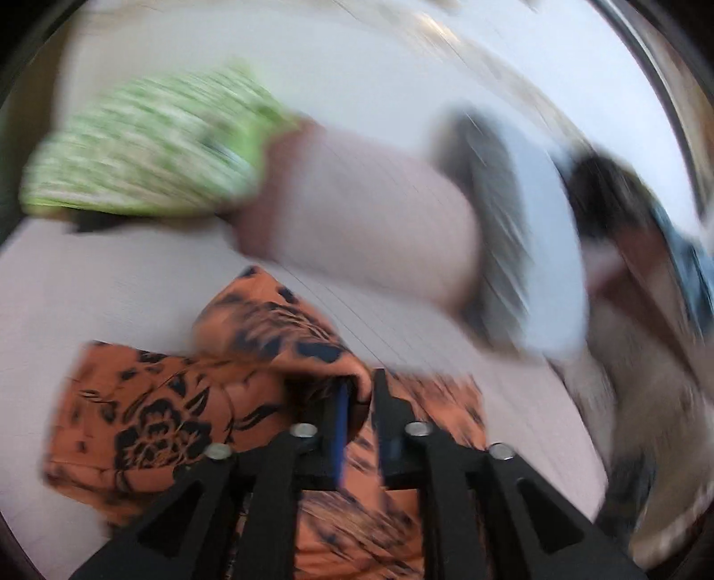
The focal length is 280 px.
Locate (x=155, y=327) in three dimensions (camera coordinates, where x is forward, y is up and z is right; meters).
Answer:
(0.266, -0.026, -0.239)

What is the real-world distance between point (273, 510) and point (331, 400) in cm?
5.3

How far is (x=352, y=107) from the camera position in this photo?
53.9cm

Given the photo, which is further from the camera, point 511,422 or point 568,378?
point 568,378

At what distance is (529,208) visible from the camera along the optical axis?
405 mm

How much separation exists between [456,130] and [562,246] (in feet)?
1.286

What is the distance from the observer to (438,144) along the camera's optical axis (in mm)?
603

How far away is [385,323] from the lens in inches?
17.51

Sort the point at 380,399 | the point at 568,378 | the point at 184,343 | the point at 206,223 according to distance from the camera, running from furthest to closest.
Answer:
the point at 568,378 > the point at 206,223 > the point at 184,343 > the point at 380,399

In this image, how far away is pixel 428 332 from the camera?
46.8 cm

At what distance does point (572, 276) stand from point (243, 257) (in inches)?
25.65

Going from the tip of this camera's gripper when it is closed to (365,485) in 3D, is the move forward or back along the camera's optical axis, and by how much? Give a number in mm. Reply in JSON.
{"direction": "forward", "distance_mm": 88}

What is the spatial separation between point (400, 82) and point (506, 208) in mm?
400

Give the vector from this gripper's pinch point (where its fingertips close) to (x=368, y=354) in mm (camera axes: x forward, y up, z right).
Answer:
(247, -33, 19)

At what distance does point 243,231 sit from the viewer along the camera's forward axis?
41.3 cm

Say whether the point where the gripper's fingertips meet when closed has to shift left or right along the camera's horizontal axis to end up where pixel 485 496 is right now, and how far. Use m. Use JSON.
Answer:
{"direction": "right", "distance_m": 0.037}

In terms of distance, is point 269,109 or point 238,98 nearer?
point 238,98

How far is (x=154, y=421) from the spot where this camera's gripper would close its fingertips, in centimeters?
20.0

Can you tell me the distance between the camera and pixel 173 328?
0.278 m

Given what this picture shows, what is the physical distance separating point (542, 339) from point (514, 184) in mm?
294

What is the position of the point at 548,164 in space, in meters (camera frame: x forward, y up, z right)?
(0.505, 0.362, 0.494)

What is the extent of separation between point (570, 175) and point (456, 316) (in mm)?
584

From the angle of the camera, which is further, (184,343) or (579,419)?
(579,419)

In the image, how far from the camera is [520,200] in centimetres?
41.2

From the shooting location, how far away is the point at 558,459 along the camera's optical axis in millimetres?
337

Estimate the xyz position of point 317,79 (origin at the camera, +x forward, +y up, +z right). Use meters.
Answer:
(0.484, 0.538, -0.089)

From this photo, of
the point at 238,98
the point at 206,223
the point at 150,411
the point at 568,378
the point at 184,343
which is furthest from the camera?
the point at 568,378
